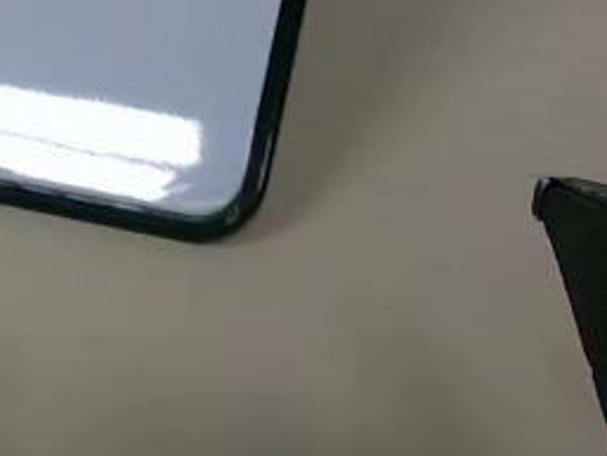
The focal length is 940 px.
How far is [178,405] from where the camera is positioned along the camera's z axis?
6.35 inches

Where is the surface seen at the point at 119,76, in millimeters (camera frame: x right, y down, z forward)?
(-39, -32, 195)

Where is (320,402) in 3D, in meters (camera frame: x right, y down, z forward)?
(0.002, 0.029, 0.164)

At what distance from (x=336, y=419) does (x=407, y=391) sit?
0.013 meters

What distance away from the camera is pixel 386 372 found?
16.8cm

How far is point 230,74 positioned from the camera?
194mm

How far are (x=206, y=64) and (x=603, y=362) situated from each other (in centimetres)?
11.6

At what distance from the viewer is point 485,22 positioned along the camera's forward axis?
23.7 cm

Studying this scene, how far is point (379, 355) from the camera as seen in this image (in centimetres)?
17.1

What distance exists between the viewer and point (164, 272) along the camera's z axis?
184 millimetres

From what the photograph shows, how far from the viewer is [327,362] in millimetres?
170

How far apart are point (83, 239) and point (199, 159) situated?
0.029 m

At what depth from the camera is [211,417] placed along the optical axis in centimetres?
16.1

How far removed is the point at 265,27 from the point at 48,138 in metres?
0.052

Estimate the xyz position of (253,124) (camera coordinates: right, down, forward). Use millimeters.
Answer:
(-10, -22, 193)

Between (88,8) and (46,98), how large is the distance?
0.073ft

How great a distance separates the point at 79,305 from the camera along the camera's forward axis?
17.6cm
